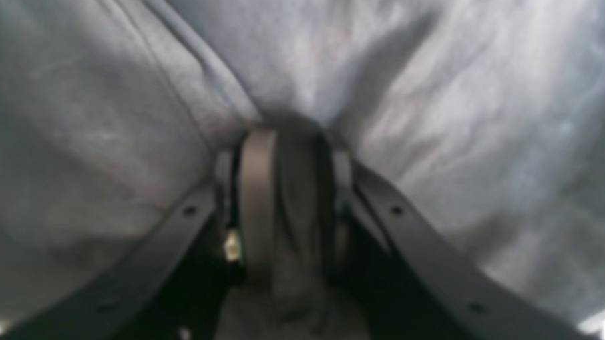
estimated 3D distance, the surface at (295, 78) to the T-shirt at (67, 102) (cm): 7
estimated 3D distance, the surface at (461, 69) to the surface at (143, 42) (cm): 9
estimated 3D distance, the surface at (462, 9) to the surface at (536, 222) (cm): 7
estimated 3D distance, the surface at (140, 268) to the surface at (515, 270) (cm): 11
depth to the surface at (143, 42) (cm): 11
the T-shirt at (67, 102) depth estimate (cm): 11
the surface at (462, 9) camera distance (cm): 11
the surface at (536, 222) range from camera (cm): 12
